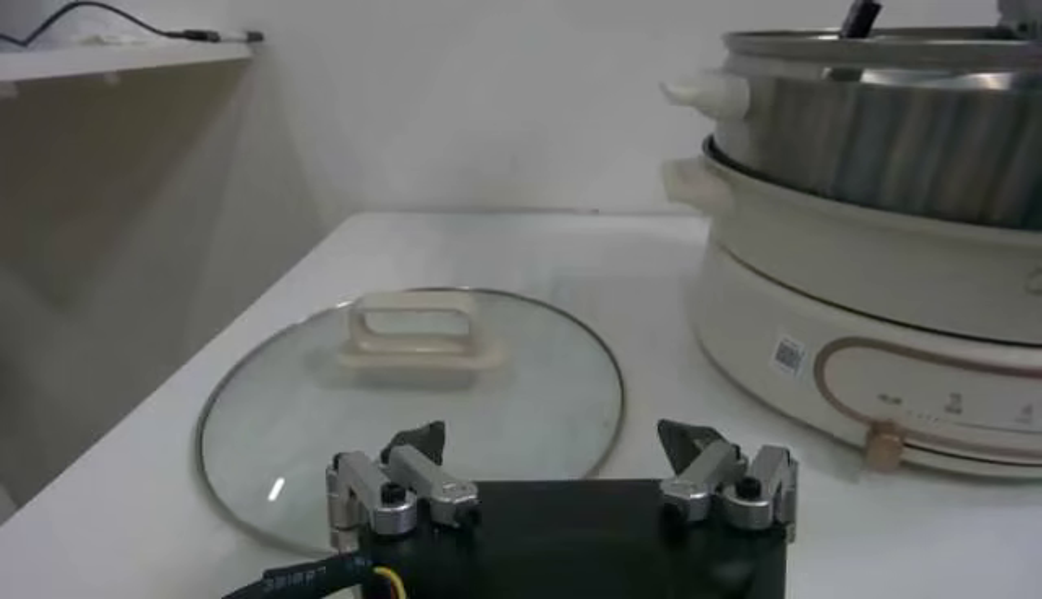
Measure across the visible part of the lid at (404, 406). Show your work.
Actual size ≈ 28.3 cm
Edges: (199, 466), (606, 348)
Apparent size = √((606 − 199)² + (466 − 348)²) = 424 px
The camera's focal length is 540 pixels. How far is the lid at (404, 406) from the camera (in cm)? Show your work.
Distance = focal length × actual size ÷ apparent size = 540 × 28.3 ÷ 424 = 36.0 cm
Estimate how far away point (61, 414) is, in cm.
92.8
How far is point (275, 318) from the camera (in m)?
0.472
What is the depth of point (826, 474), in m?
0.306
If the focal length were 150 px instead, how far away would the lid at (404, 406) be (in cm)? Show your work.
Distance = focal length × actual size ÷ apparent size = 150 × 28.3 ÷ 424 = 10.0 cm
